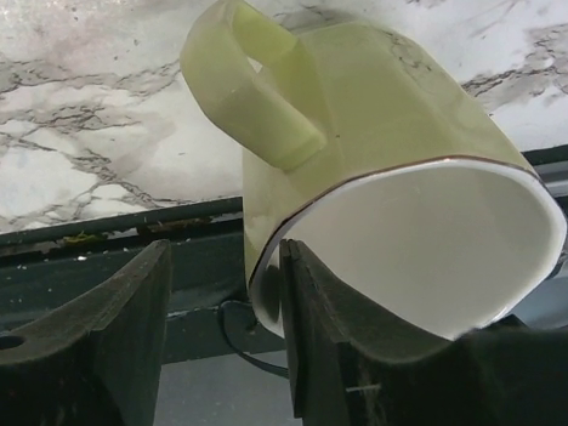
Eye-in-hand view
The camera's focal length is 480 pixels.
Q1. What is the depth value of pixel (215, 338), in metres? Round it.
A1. 0.34 metres

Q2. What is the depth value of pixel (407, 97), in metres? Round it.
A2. 0.13 metres

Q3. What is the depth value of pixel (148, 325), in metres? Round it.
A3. 0.11 metres

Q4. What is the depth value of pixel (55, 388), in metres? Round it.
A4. 0.06 metres

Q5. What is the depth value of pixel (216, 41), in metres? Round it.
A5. 0.10 metres

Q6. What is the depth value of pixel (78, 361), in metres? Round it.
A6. 0.06 metres

